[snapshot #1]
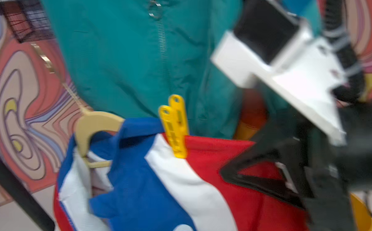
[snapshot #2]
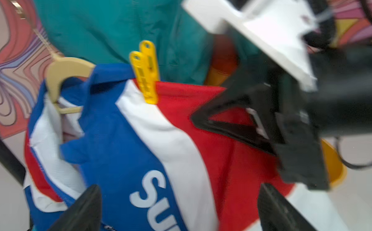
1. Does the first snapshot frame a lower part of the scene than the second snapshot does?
No.
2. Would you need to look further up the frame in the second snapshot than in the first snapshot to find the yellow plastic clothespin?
Yes.
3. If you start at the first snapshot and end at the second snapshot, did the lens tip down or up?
Down.
